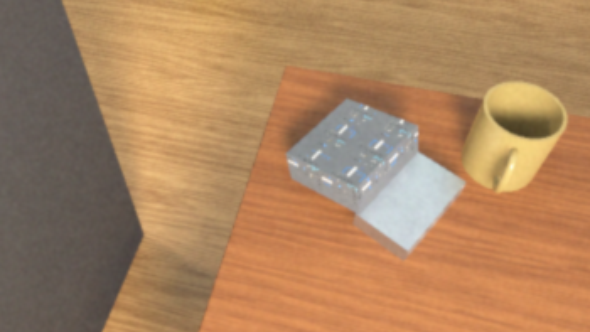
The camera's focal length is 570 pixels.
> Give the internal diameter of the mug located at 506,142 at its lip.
85mm
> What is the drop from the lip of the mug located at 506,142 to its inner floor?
97mm
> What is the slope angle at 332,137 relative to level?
15 degrees
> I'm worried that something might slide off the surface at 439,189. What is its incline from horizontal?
0 degrees
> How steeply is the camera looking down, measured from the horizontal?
54 degrees
